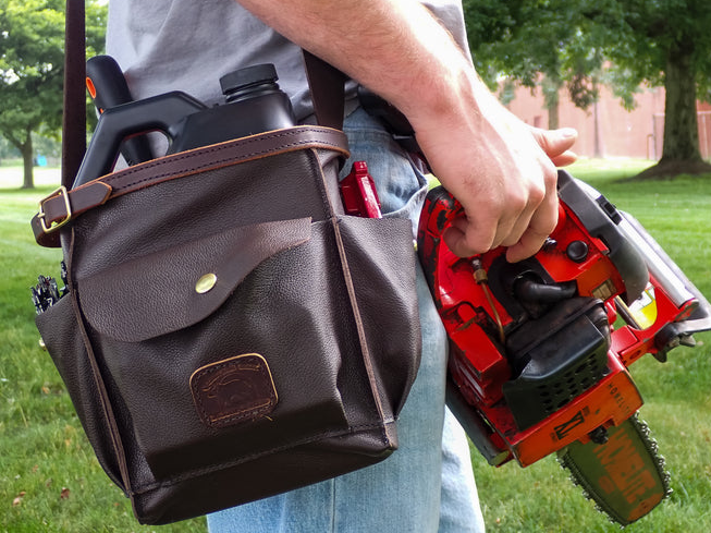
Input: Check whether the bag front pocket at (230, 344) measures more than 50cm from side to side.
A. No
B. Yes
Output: A
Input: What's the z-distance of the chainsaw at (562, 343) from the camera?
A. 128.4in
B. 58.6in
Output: B
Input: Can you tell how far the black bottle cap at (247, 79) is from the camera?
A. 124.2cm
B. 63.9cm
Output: A
